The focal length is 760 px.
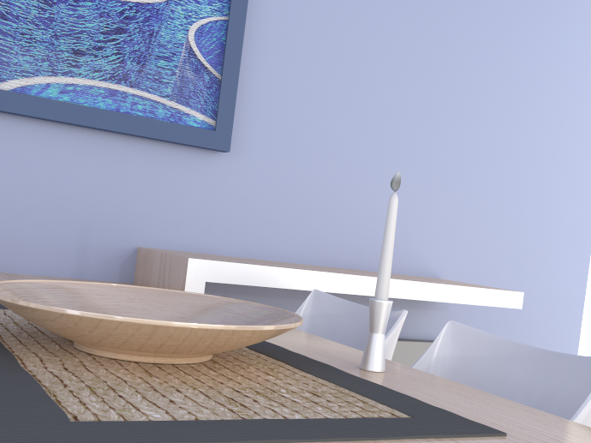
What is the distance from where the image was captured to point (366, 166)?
293 cm

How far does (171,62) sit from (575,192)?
201cm

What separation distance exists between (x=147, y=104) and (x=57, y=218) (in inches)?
18.0

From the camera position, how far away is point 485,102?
10.5 ft

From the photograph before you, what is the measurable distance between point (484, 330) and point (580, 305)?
599mm

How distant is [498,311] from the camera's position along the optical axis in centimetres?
330

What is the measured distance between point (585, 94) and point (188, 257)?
2.23 metres

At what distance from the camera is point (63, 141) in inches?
93.7

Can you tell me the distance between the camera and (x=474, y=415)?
3.38 ft

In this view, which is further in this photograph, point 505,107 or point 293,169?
point 505,107

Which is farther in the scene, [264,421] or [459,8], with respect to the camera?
[459,8]

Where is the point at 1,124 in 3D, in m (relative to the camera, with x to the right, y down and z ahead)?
(-0.88, -0.29, 2.29)

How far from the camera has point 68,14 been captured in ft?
7.56

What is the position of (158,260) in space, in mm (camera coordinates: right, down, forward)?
(-416, 118, 2314)

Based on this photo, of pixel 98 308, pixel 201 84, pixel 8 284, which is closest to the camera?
pixel 8 284

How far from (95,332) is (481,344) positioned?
914mm

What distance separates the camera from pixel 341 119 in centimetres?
287

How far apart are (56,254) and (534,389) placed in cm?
153

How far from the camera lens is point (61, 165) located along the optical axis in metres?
2.38

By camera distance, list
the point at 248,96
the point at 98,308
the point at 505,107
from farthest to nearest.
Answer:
1. the point at 505,107
2. the point at 248,96
3. the point at 98,308

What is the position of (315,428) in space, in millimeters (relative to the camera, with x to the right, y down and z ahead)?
(22, 229, 829)

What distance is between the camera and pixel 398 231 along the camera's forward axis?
3.02 meters
